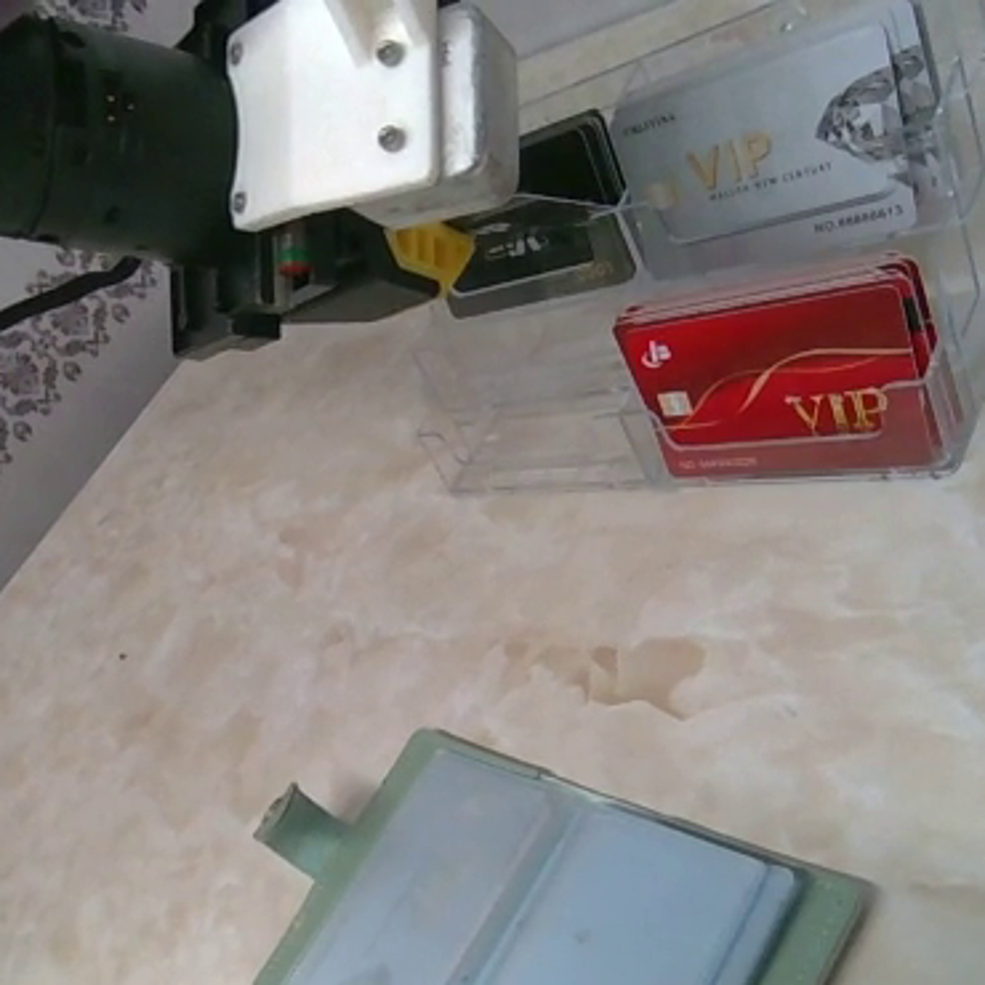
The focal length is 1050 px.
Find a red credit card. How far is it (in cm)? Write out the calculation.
Position in the image: (765, 384)
Opposite edges: (650, 412), (932, 358)
Apparent size = √((932 − 650)² + (412 − 358)²) = 287 px
True size ≈ 8.6 cm
Distance from the camera = focal length × true size ÷ apparent size = 1050 × 8.6 ÷ 287 = 31.5 cm
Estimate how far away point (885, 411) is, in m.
0.291
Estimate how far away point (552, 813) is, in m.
0.299
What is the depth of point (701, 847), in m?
0.262
